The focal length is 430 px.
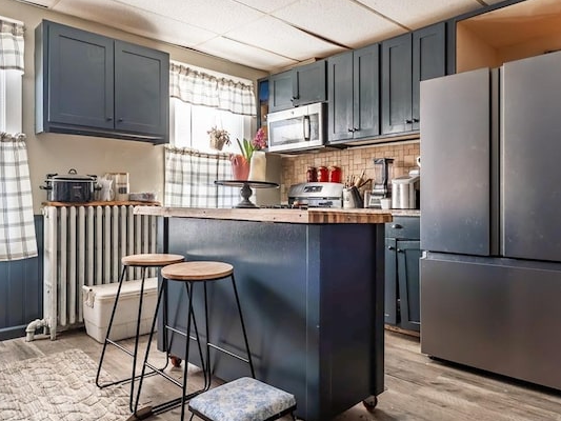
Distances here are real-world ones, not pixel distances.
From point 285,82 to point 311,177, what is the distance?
1.03 m

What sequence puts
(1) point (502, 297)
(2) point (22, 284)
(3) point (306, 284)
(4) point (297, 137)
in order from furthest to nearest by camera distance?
(4) point (297, 137) → (2) point (22, 284) → (1) point (502, 297) → (3) point (306, 284)

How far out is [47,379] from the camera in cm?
242

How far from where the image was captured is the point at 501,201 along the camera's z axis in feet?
7.90

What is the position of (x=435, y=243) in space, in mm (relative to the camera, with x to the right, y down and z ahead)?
(986, 211, 2686)

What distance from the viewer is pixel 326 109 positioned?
4.12m

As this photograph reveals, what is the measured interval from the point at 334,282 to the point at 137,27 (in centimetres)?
302

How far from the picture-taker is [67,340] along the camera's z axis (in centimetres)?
315

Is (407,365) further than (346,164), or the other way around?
(346,164)

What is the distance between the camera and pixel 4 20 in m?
3.11

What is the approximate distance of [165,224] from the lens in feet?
8.95

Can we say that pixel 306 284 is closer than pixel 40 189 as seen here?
Yes

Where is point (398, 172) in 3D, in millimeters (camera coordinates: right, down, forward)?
(1104, -359, 3959)

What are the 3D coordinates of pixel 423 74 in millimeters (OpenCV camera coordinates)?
(1140, -1084, 3368)

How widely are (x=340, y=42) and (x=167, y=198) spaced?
2180 mm

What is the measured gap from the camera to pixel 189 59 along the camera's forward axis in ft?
13.9

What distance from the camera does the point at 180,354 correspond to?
2554mm

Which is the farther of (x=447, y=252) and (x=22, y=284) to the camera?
(x=22, y=284)

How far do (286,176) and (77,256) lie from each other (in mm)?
2502

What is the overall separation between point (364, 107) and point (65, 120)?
2420mm

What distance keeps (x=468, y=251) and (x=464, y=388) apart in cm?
78

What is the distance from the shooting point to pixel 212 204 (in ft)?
14.4

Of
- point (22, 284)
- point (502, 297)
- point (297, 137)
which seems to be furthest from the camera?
point (297, 137)
